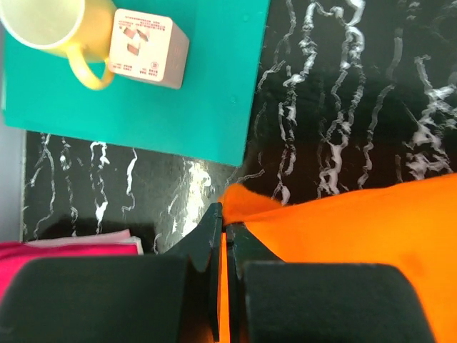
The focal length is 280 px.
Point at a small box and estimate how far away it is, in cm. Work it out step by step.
Location: (146, 46)
Endpoints: (110, 41), (187, 55)
Span in pixels = sqrt((187 - 110)^2 + (55 - 41)^2) = 78 px
Real span: about 8.1 cm
Distance from the camera = focal length * real span / span in pixels = 280 * 8.1 / 78 = 29.1 cm
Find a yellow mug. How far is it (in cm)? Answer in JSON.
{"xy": [54, 28], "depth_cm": 24.6}
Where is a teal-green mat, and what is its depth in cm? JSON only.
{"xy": [200, 92], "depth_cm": 32.6}
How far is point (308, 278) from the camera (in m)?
0.040
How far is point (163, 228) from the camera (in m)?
0.365
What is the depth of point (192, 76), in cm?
32.5
